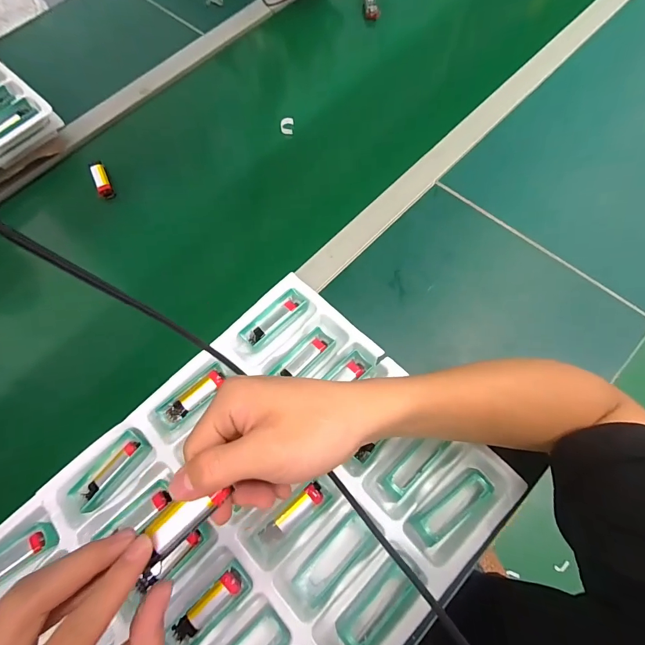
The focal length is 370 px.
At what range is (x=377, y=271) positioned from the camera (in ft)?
1.476

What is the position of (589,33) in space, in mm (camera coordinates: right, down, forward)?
(403, -435, 592)

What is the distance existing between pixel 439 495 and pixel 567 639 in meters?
0.125

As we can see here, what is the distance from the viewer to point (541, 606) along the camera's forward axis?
0.940ft

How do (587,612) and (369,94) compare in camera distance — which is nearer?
(587,612)

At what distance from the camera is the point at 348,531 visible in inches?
12.90

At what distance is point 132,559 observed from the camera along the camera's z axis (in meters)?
0.169

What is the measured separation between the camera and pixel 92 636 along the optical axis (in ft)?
0.482

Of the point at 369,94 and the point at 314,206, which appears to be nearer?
the point at 369,94

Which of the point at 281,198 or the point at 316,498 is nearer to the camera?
the point at 316,498

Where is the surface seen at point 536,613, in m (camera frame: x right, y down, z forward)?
(0.170, 0.231, 0.287)

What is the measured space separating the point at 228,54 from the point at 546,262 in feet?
2.779

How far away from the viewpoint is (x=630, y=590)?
0.250 meters

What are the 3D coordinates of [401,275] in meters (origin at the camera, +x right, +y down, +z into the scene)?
(0.094, -0.056, 0.445)

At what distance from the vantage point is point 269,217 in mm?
1057

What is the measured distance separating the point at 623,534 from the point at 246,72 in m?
1.071

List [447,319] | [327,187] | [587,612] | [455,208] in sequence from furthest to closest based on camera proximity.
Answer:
[327,187]
[455,208]
[447,319]
[587,612]

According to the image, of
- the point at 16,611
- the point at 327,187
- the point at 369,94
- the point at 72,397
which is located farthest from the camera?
the point at 327,187

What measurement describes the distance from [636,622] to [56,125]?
827 millimetres

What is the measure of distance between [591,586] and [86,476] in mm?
434

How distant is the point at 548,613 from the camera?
28.2 centimetres

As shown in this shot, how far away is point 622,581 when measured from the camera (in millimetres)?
254

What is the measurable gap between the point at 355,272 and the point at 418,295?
0.262 feet
